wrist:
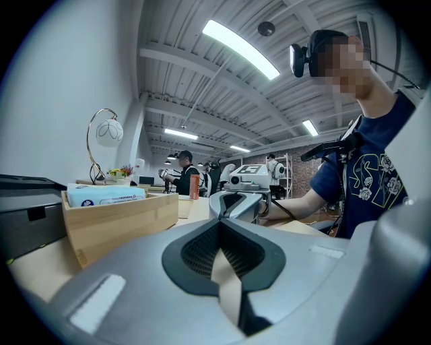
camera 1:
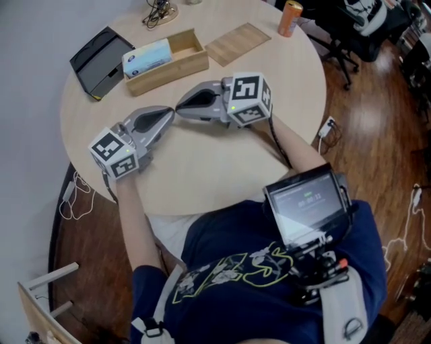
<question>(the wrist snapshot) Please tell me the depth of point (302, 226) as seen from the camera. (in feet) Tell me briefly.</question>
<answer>0.7 ft.</answer>
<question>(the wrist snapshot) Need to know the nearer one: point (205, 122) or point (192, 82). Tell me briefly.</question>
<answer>Point (192, 82).</answer>
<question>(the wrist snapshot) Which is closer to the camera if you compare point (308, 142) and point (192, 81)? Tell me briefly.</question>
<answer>I'd say point (192, 81).</answer>
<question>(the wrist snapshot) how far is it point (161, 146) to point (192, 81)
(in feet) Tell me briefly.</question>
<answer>Roughly 11.2 ft in a straight line.</answer>
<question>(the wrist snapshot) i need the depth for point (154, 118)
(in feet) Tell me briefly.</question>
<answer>About 9.6 ft.</answer>
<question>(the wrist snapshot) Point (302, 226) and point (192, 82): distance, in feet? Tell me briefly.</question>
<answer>Somewhere around 8.7 ft.</answer>
